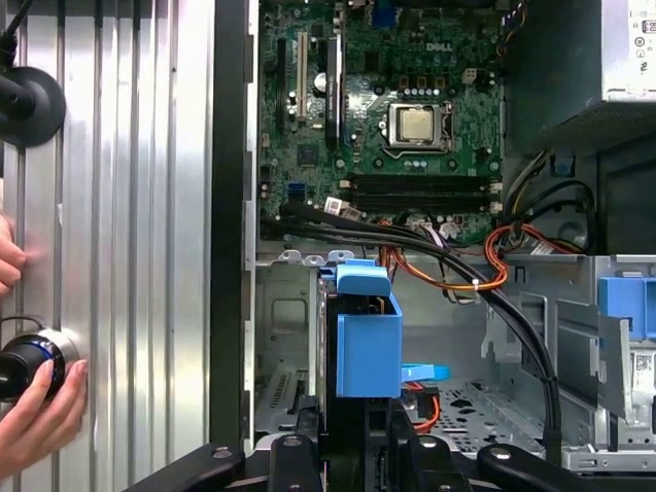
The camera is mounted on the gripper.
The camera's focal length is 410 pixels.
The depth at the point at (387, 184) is 407 millimeters.
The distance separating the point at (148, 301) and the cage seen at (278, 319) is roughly 138 millimeters.
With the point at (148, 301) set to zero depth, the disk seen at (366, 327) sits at -307 millimeters.
